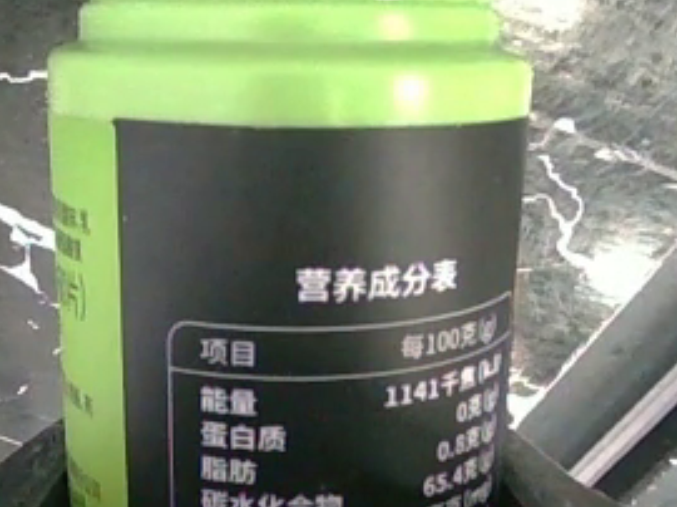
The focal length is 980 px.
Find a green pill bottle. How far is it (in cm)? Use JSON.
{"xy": [289, 99], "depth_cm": 8.2}
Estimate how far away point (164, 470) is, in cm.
9.3
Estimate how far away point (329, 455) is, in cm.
8.9
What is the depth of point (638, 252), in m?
0.19
